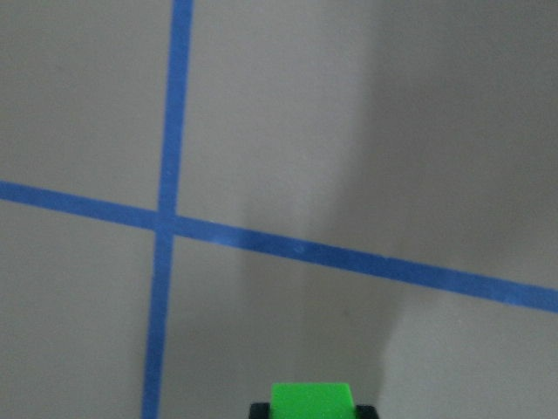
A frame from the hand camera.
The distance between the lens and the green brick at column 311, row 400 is 5.9 inches.
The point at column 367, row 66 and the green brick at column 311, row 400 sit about 5.3 inches from each other.
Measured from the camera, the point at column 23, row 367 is 9.1 inches away.
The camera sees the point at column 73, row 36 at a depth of 7.6 inches.
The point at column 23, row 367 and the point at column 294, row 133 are 8.1 inches apart.
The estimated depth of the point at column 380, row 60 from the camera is 6.7 inches.
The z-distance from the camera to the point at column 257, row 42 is 7.0 inches.
